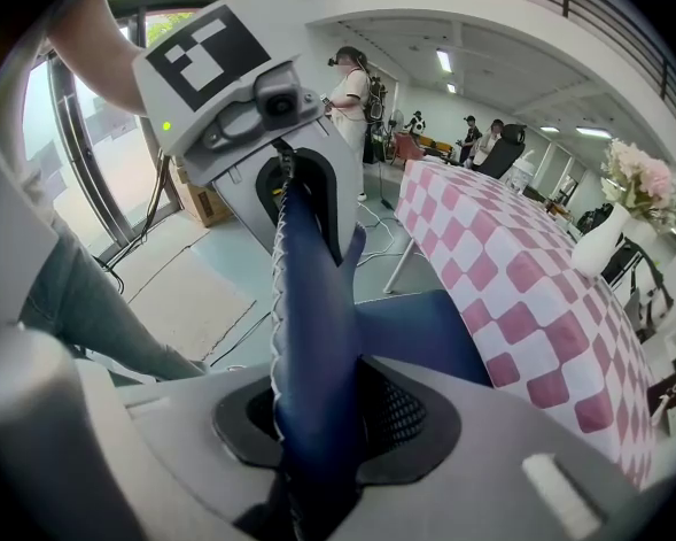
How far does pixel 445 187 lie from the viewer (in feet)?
1.372

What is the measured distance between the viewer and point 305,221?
12.4 centimetres

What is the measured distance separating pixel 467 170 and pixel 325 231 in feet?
2.741

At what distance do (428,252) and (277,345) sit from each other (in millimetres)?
585

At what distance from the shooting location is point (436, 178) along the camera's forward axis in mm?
451

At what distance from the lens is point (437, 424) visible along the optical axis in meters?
0.041

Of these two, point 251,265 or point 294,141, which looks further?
point 251,265

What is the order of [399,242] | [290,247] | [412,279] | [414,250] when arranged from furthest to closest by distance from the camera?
1. [399,242]
2. [412,279]
3. [414,250]
4. [290,247]

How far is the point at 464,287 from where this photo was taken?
0.390 m

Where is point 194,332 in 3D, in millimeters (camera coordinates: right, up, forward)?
(-826, -353, 800)

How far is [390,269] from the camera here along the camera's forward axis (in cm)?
120.3

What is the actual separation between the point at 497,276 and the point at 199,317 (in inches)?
52.54

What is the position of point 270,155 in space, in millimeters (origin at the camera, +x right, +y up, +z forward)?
(-47, 80, 104)

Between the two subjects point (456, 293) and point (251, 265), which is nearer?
point (456, 293)

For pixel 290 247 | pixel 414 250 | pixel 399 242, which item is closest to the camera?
pixel 290 247

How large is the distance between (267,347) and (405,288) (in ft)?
2.945

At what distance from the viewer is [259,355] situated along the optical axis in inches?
30.26

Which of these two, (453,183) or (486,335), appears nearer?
(486,335)

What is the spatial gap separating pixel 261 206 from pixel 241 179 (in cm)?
2.4

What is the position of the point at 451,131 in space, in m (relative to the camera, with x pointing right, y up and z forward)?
(3.699, 4.592, 4.154)

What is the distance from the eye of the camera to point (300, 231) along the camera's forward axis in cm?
11.4

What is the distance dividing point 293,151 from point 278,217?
0.050 meters

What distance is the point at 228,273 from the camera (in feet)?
3.591
